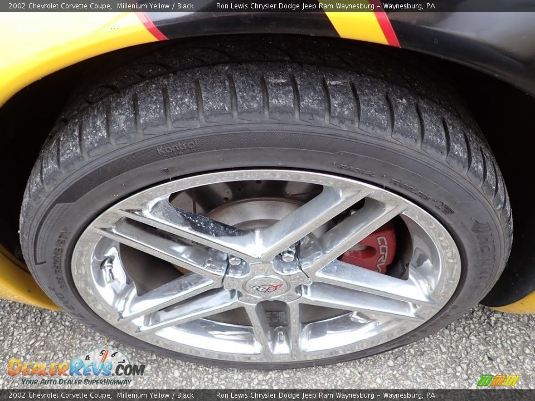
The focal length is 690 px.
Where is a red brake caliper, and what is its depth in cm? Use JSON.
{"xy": [374, 250], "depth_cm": 99.9}
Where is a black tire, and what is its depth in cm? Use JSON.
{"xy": [264, 133], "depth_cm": 75.7}
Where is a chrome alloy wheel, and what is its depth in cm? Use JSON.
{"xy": [261, 267], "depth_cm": 89.6}
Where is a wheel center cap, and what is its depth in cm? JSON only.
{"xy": [266, 286], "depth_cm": 92.8}
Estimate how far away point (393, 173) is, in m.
0.783
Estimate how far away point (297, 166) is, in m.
0.778
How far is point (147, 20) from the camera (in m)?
0.685
